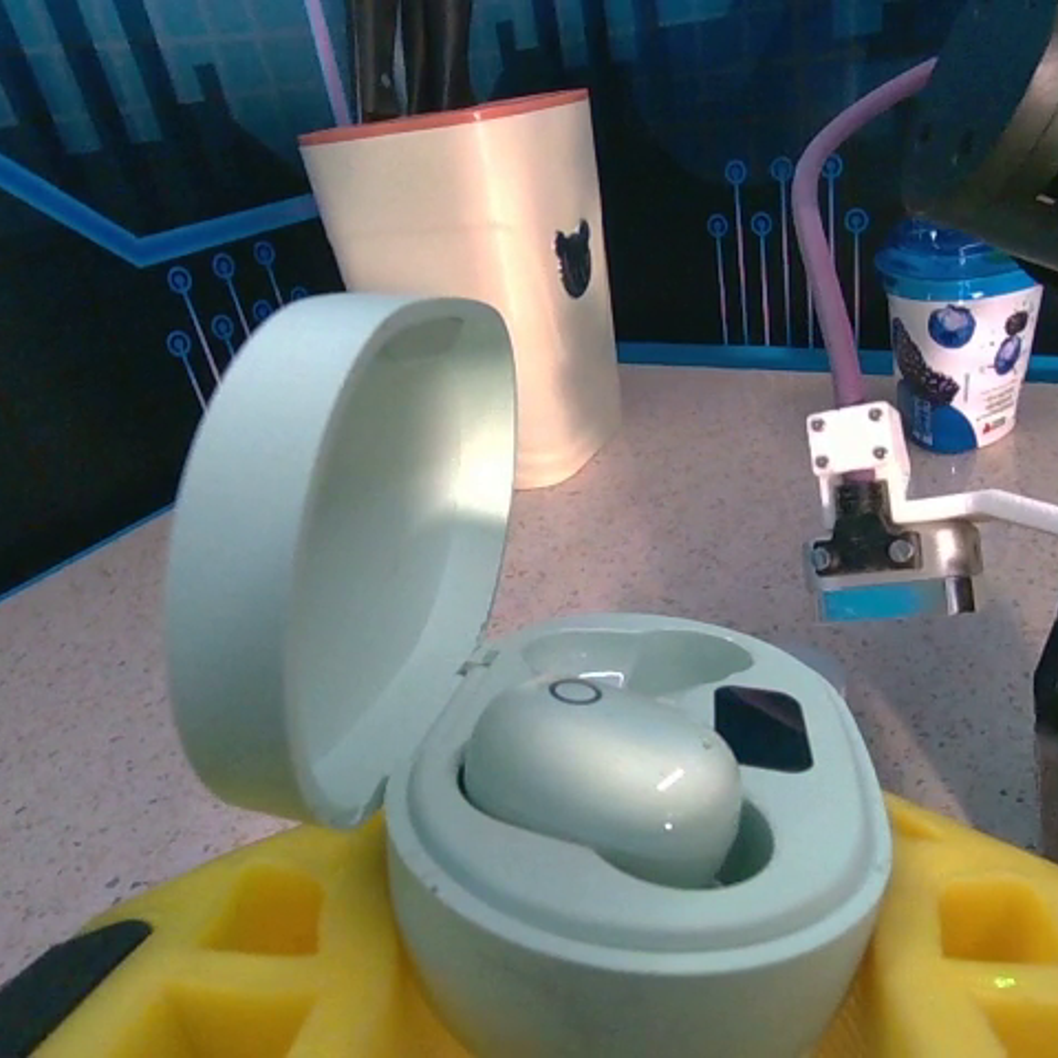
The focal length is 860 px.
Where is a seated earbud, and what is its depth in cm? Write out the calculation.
Position in the image: (580, 761)
Opposite edges: (479, 720), (736, 825)
Apparent size = √((736 − 479)² + (825 − 720)²) = 278 px
True size ≈ 2.1 cm
Depth = focal length × true size / apparent size = 860 × 2.1 / 278 = 6.5 cm
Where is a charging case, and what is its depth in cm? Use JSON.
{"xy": [336, 671], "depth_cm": 7.5}
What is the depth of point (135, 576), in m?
0.48
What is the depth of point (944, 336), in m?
0.43
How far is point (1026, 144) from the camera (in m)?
0.14
